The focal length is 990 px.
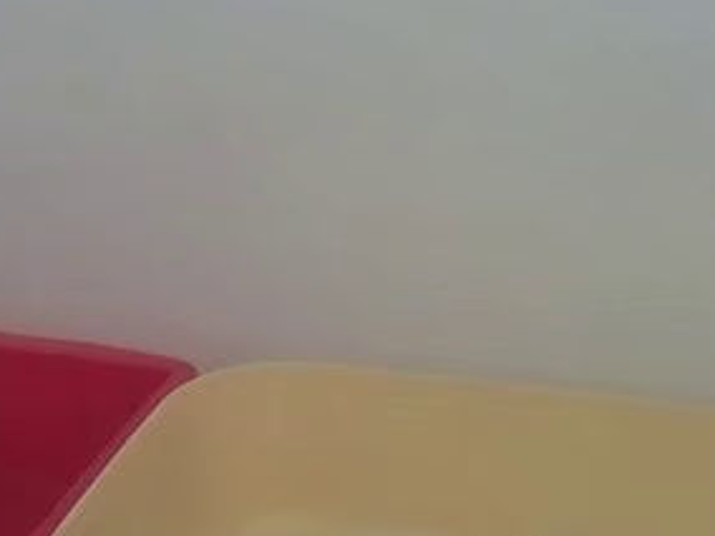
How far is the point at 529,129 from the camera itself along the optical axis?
1.254 ft

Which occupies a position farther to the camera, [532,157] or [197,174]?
[197,174]

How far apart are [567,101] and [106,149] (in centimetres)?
19.0

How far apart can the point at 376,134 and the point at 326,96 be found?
24mm

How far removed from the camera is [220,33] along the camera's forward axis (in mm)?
398

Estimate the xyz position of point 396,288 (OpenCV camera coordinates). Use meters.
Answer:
(0.015, 0.009, 0.419)

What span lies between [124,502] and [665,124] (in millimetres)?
228

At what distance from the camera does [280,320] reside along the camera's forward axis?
43.6 centimetres

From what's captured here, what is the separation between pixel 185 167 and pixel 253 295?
0.063 m

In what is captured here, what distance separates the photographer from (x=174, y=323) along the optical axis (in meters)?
0.448

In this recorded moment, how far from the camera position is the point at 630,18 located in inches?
14.16

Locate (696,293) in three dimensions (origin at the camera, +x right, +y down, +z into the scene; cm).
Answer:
(12.5, 1.1, 38.8)

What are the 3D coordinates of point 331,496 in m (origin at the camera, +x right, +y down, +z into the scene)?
(-0.011, 0.095, 0.405)

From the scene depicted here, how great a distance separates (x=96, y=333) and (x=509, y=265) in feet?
0.631

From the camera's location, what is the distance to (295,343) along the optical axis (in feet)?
1.438

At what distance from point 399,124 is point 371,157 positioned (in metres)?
0.017

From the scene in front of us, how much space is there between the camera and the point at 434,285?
414mm

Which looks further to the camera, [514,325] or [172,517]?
[514,325]

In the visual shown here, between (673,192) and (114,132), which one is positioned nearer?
(673,192)

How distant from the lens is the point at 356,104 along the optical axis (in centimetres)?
39.6

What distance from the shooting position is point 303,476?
40.4 centimetres
